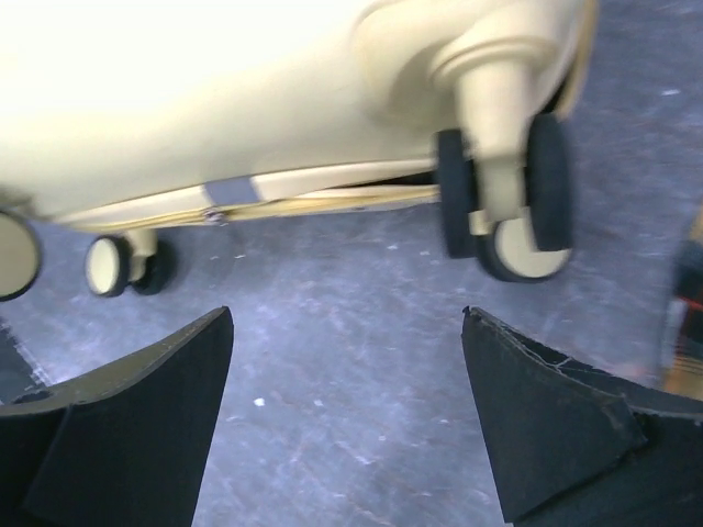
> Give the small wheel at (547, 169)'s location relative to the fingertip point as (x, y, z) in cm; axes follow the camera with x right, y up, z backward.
(7.0, 5.0, 0.1)
